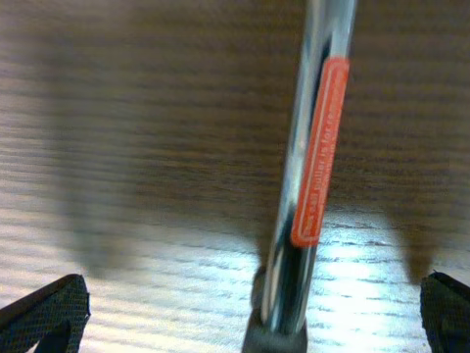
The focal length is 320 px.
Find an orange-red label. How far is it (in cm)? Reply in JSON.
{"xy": [325, 124], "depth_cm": 6.1}
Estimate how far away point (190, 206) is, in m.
0.10
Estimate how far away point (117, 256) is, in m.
0.10
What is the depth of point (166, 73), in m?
0.08
